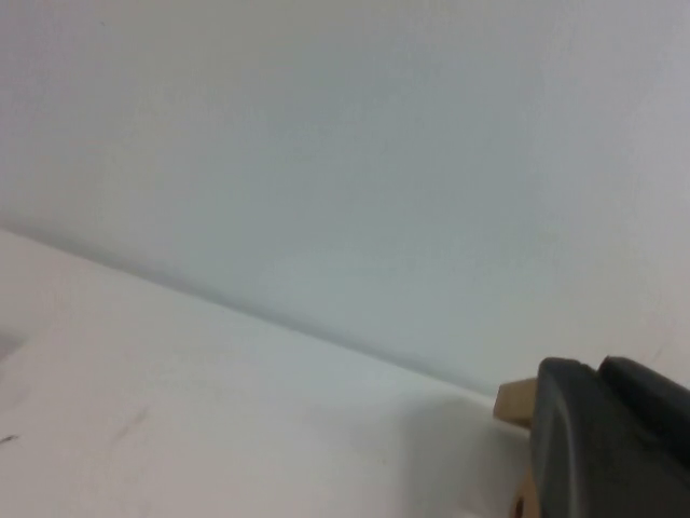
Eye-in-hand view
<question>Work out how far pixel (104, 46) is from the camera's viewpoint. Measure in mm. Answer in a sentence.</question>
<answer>Pixel (104, 46) is at a depth of 688 millimeters.</answer>
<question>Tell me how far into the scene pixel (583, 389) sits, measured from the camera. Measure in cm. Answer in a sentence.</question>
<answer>Pixel (583, 389) has a depth from the camera of 9.7 centimeters.</answer>
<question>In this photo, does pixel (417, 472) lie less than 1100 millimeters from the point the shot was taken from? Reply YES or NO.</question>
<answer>YES.</answer>
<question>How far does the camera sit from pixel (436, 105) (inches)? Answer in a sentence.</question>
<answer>The camera is separated from pixel (436, 105) by 26.7 inches.</answer>
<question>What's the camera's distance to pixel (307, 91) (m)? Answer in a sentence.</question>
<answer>The depth of pixel (307, 91) is 0.682 meters.</answer>
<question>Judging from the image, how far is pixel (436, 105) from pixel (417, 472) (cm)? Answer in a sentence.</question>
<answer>The Euclidean distance from pixel (436, 105) to pixel (417, 472) measures 37.1 centimeters.</answer>
